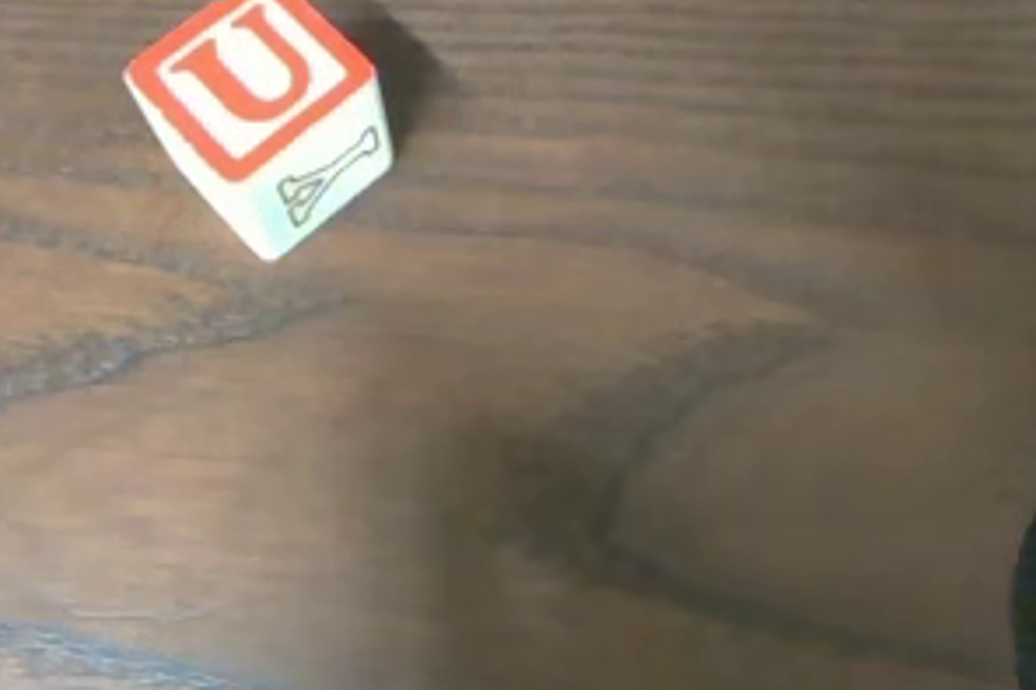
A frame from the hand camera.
(1) Is the width of the block located at (257, 85) above 2.1 cm? True or false?
Solution: true
(2) What is the depth value of the block located at (257, 85) in cm?
Solution: about 17.8 cm
